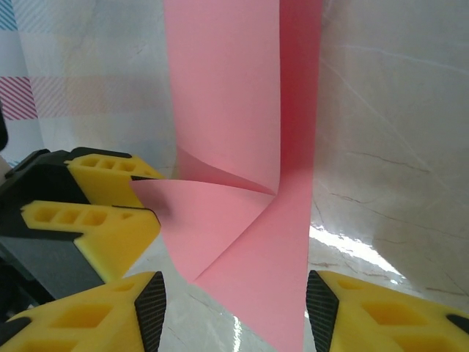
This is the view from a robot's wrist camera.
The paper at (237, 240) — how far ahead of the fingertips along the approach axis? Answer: about 5.8 centimetres
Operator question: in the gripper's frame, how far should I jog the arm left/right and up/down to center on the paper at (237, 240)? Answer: right: 0.1 centimetres, down: 2.8 centimetres
